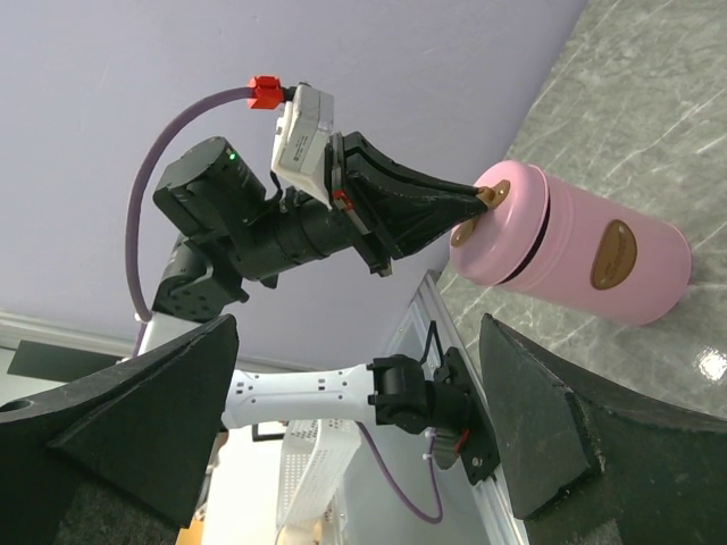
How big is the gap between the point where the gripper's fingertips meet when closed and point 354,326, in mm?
766

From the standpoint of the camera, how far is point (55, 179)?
674mm

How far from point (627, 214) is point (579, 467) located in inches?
13.91

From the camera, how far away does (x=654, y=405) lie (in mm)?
77

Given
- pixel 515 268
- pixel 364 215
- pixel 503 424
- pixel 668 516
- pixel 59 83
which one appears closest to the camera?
pixel 668 516

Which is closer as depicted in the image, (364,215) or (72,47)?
(364,215)

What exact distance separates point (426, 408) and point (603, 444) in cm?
52.5

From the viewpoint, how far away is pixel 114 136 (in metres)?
0.65

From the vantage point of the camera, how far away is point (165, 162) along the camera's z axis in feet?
2.23

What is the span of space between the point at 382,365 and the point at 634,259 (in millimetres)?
327

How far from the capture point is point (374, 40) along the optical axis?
63.2 centimetres

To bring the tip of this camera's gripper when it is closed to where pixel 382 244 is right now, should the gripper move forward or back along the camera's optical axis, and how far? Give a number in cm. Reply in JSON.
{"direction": "forward", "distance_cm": 21.3}

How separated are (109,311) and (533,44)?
843mm

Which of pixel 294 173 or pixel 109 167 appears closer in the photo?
pixel 294 173

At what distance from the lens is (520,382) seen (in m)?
0.10

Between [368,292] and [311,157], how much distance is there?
23.39 inches

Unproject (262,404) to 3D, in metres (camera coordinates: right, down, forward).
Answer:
(-0.136, 0.169, 0.558)

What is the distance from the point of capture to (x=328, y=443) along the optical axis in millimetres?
875

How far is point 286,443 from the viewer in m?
1.12

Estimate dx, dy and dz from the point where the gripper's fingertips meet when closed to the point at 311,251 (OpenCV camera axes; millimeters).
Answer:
(-43, -34, 214)

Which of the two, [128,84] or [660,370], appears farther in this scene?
[128,84]

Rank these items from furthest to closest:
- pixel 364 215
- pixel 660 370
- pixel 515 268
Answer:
pixel 660 370, pixel 515 268, pixel 364 215

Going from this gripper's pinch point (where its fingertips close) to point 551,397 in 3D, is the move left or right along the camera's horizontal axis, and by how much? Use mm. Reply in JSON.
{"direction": "right", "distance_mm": 40}

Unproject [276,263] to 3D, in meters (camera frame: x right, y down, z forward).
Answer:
(-0.079, -0.005, 0.372)

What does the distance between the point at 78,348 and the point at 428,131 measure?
2.451 feet

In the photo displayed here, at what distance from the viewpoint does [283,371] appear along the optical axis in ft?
3.07

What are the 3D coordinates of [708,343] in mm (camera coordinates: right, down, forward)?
(270, 59, 354)
